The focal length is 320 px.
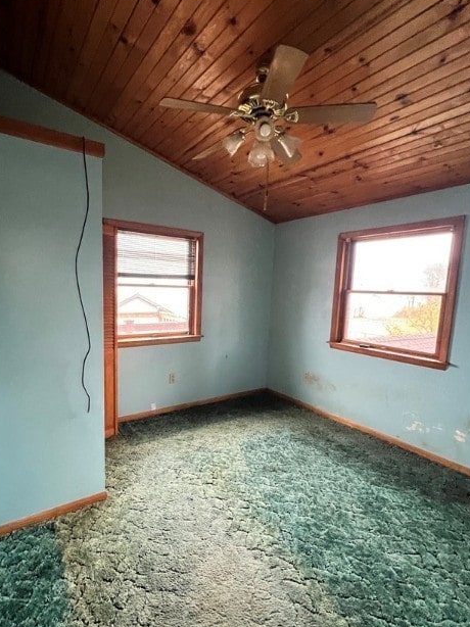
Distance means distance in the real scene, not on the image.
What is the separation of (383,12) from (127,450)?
3.36 metres

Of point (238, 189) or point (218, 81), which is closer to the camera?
point (218, 81)

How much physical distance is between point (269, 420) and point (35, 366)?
8.48 feet

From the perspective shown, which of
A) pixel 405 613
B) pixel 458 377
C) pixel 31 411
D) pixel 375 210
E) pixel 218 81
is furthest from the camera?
pixel 375 210

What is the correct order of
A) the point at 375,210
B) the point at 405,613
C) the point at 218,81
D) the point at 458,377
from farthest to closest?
the point at 375,210, the point at 458,377, the point at 218,81, the point at 405,613

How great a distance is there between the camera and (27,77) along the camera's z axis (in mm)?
2720

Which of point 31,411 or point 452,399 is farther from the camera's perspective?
point 452,399

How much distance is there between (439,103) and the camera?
2.12 meters

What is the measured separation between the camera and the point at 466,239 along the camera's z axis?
9.24ft

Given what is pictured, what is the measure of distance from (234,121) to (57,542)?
3.14 meters

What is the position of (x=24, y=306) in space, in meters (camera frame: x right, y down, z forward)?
(-1.23, -0.03, 1.79)

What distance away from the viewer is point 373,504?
2290 mm

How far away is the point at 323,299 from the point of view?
392 cm

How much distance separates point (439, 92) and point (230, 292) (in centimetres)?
271

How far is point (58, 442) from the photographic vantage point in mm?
1962

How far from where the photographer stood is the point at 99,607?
1.39 metres

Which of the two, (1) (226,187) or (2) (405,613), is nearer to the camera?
(2) (405,613)

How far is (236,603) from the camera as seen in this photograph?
4.85 ft

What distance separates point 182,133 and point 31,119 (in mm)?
1358

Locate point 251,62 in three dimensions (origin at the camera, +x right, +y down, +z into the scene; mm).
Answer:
(93, -1514, 2039)

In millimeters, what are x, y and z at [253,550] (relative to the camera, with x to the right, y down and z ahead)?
(105, 1370, 1797)

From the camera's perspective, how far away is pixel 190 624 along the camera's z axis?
1.36m

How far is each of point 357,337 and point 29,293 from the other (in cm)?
321
